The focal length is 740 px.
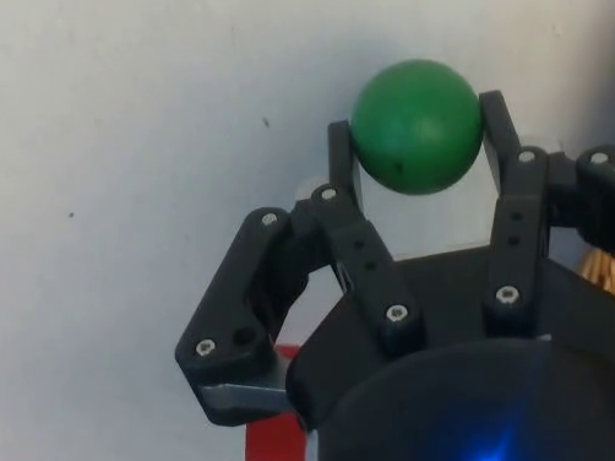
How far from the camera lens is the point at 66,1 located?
0.302 m

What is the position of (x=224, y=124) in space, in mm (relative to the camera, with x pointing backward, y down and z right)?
(-334, -47, -37)

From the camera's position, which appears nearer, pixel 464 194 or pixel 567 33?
pixel 567 33

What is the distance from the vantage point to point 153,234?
14.89 inches

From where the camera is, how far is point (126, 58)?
1.036 ft

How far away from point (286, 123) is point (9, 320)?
209 millimetres

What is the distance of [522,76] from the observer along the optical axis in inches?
12.24

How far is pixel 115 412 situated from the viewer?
477 millimetres

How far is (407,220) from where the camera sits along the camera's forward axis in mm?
364

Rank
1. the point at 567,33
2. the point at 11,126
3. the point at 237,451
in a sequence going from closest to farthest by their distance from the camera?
the point at 567,33 < the point at 11,126 < the point at 237,451

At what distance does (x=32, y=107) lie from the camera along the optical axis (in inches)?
13.17

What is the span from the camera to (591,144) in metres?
0.330

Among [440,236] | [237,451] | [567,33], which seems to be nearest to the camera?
[567,33]

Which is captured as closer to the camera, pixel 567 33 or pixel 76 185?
pixel 567 33

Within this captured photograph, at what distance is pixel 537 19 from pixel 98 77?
18.2 cm

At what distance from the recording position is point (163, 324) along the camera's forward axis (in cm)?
42.2

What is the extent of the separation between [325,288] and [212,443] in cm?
16.3

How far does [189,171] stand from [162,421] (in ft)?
0.662

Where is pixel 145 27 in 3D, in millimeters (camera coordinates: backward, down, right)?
(-307, -82, -65)

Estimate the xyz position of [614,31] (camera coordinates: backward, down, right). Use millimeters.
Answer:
(-296, -79, 122)

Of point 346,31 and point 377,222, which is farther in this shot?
point 377,222

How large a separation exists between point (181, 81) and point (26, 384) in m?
0.242

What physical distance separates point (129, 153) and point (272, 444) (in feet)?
0.571
